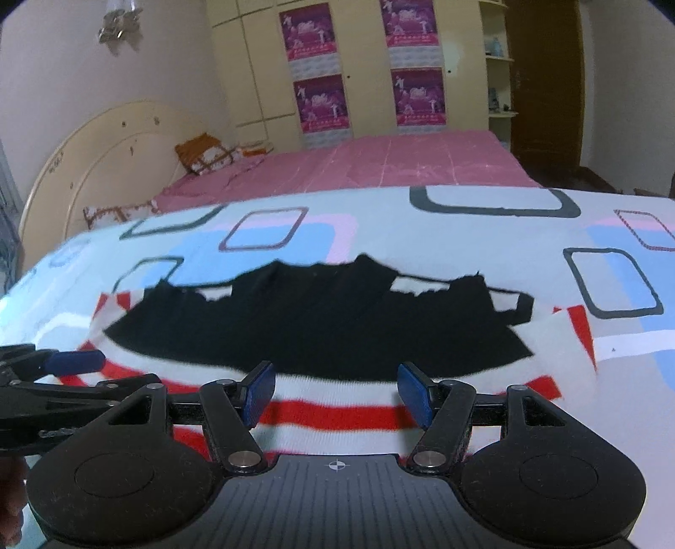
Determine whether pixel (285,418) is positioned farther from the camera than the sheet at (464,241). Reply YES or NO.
NO
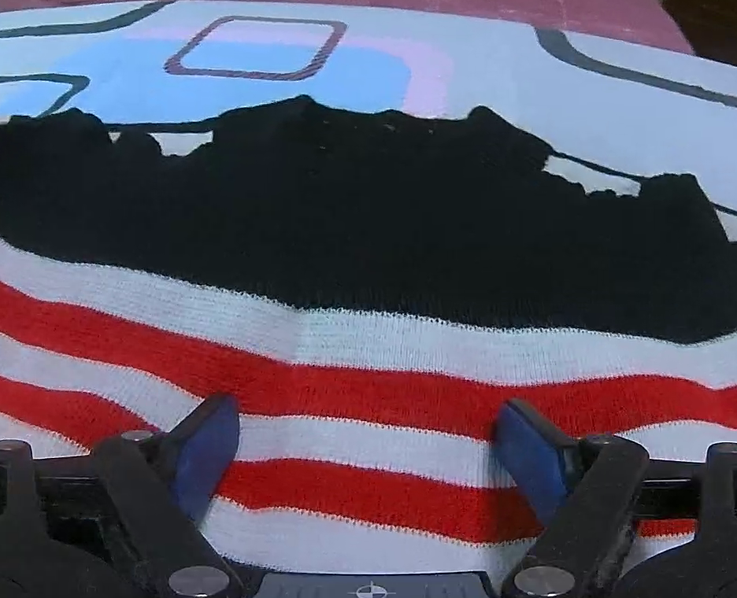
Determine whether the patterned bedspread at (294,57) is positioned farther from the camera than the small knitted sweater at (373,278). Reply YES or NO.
YES
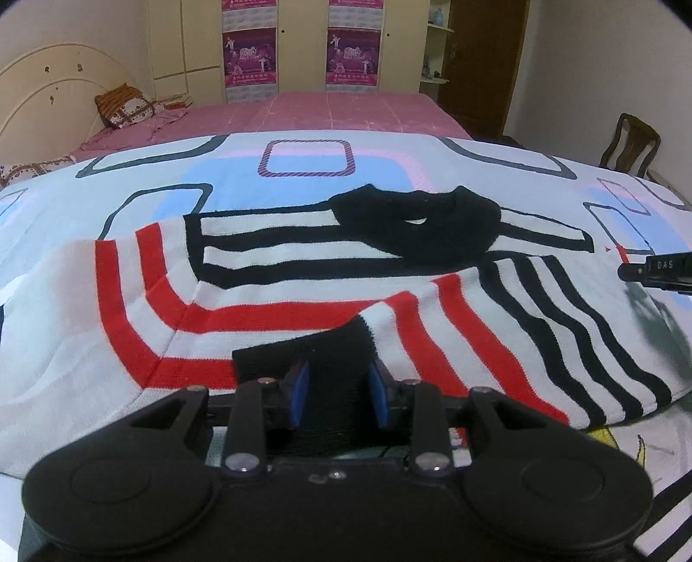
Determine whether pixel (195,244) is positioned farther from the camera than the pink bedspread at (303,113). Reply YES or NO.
NO
